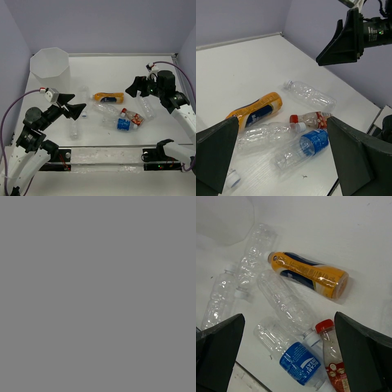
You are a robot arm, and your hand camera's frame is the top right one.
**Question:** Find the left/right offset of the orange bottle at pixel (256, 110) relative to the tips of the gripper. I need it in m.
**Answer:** left 0.086 m

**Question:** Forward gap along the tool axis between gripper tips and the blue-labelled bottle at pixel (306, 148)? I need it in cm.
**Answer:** 10.5 cm

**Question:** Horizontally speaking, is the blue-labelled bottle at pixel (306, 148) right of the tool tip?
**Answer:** yep

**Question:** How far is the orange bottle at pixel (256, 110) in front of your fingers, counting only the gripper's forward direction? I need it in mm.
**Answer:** 185 mm

